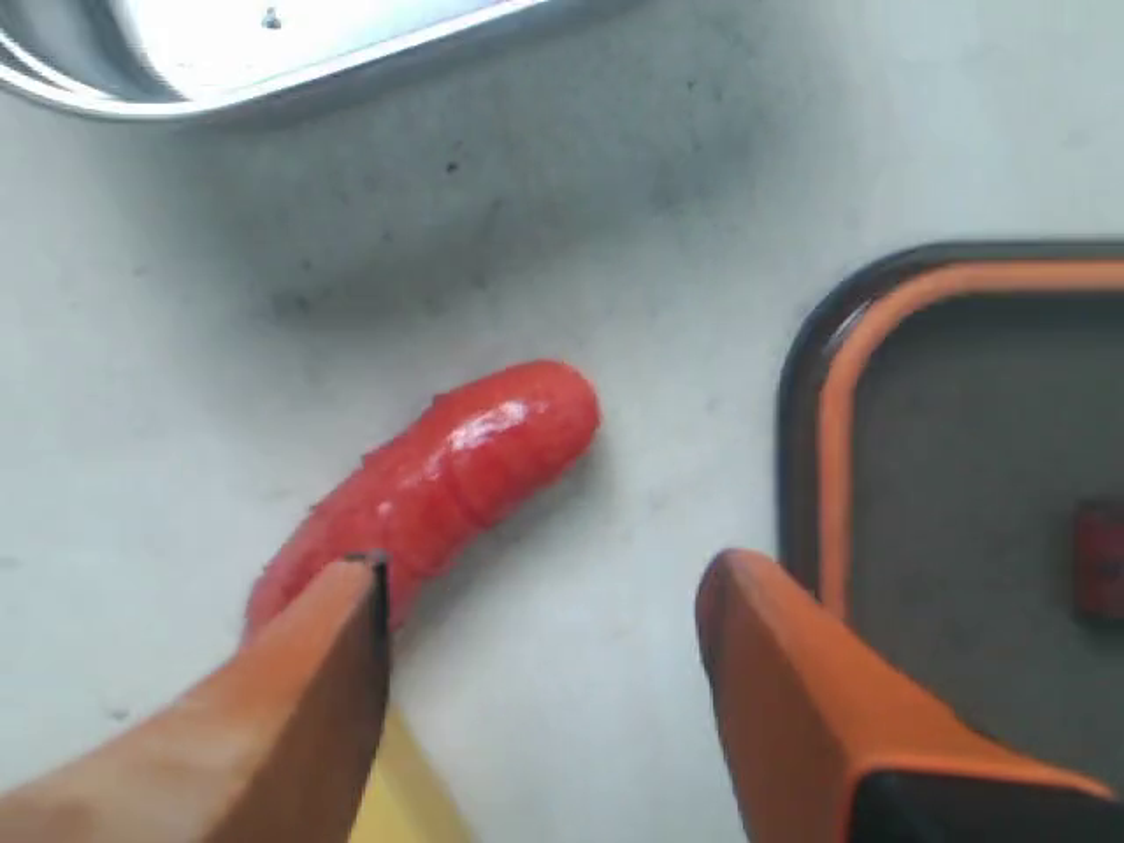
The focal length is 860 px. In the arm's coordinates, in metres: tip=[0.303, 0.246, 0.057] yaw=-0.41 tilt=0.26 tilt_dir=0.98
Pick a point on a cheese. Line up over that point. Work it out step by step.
Cheese: pixel (413, 796)
Going straight down, the gripper lands at: (536, 497)
Offset right in the image ≈ -0.024 m
Offset up in the image ≈ -0.056 m
Image right, in the arm's axes = (cos(yaw), sin(yaw)) = (cos(-0.41), sin(-0.41)) = (0.917, -0.399)
Image up, in the arm's axes = (-sin(yaw), cos(yaw)) = (0.399, 0.917)
Move = offset right * image right + offset up * image up = -0.024 * (0.917, -0.399) + (-0.056) * (0.399, 0.917) = (-0.044, -0.042) m
Target = tip + move = (0.303, 0.246) + (-0.044, -0.042) = (0.259, 0.204) m
Length of the move = sqrt((-0.044)^2 + (-0.042)^2) = 0.061 m
Lined up before moving (within 0.02 m)? 0.061 >= 0.02, so no
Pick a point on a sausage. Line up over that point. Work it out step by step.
Sausage: pixel (443, 480)
Going straight down, the gripper lands at: (536, 497)
Offset right in the image ≈ -0.018 m
Offset up in the image ≈ 0.009 m
Image right, in the arm's axes = (cos(yaw), sin(yaw)) = (cos(-0.41), sin(-0.41)) = (0.917, -0.399)
Image up, in the arm's axes = (-sin(yaw), cos(yaw)) = (0.399, 0.917)
Move = offset right * image right + offset up * image up = -0.018 * (0.917, -0.399) + 0.009 * (0.399, 0.917) = (-0.013, 0.015) m
Target = tip + move = (0.303, 0.246) + (-0.013, 0.015) = (0.290, 0.261) m
Length of the move = sqrt((-0.013)^2 + 0.015^2) = 0.01985 m
Lined up before moving (within 0.02 m)? 0.01985 < 0.02, so yes
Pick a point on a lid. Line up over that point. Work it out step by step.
Lid: pixel (984, 476)
Going straight down, the gripper lands at: (536, 497)
Offset right in the image ≈ 0.106 m
Offset up in the image ≈ 0.005 m
Image right, in the arm's axes = (cos(yaw), sin(yaw)) = (cos(-0.41), sin(-0.41)) = (0.917, -0.399)
Image up, in the arm's axes = (-sin(yaw), cos(yaw)) = (0.399, 0.917)
Move = offset right * image right + offset up * image up = 0.106 * (0.917, -0.399) + 0.005 * (0.399, 0.917) = (0.099, -0.038) m
Target = tip + move = (0.303, 0.246) + (0.099, -0.038) = (0.402, 0.208) m
Length of the move = sqrt(0.099^2 + (-0.038)^2) = 0.106 m
Lined up before moving (within 0.02 m)? 0.106 >= 0.02, so no
